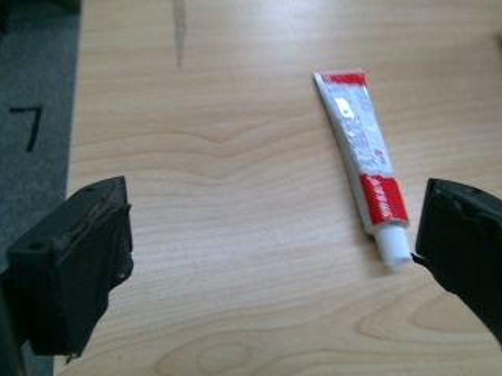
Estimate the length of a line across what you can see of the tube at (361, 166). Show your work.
Real span ≈ 2.3 cm
Edge pixels: (347, 172), (387, 158)
Apparent span = √((387 - 347)² + (172 - 158)²) = 42 px
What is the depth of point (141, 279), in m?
0.174
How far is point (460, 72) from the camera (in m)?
0.238
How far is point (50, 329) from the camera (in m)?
0.064
